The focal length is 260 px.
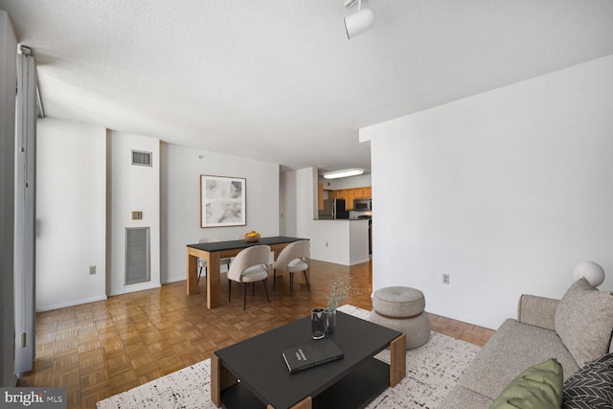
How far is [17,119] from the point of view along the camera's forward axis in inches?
74.7

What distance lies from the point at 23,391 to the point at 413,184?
11.9 feet

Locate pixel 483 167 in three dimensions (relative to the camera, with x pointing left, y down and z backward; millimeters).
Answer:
(-1822, -385, -2730)

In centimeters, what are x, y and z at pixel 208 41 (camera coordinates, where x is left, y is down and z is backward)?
(69, -115, -187)

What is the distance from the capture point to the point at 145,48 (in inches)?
77.0

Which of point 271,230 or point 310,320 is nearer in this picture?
point 310,320

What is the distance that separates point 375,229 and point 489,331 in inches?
64.2

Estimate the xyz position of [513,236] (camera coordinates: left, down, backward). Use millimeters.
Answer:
(-1994, 304, -2547)

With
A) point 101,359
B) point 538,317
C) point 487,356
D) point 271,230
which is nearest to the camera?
point 487,356

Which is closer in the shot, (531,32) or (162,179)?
(531,32)

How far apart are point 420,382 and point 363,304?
1.59m

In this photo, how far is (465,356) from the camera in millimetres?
2125

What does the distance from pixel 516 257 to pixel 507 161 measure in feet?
3.04

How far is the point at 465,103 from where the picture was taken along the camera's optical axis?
2859 millimetres

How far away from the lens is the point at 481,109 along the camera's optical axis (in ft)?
9.02

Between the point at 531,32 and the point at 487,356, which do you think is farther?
the point at 531,32

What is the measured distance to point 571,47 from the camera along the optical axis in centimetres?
199

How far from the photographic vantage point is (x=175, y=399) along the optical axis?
66.2 inches

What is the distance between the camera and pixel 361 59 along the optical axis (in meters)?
2.12

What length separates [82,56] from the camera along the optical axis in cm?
207

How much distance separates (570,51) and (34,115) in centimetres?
410

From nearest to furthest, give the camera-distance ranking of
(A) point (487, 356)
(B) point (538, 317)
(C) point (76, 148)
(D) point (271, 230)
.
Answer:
(A) point (487, 356) < (B) point (538, 317) < (C) point (76, 148) < (D) point (271, 230)

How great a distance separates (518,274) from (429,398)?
1612 mm
